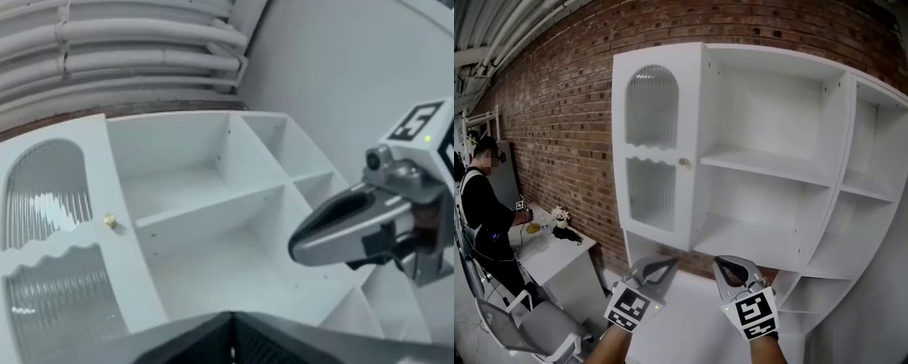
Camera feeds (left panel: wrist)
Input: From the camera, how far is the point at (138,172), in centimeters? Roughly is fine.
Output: 64 centimeters
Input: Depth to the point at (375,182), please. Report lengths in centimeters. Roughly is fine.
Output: 16 centimeters
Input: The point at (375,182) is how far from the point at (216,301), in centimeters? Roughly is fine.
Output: 50 centimeters
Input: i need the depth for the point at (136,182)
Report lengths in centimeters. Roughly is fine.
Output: 64 centimeters
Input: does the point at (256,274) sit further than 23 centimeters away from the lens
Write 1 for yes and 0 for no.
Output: 1
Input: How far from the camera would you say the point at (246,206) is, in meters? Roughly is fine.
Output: 0.51 meters
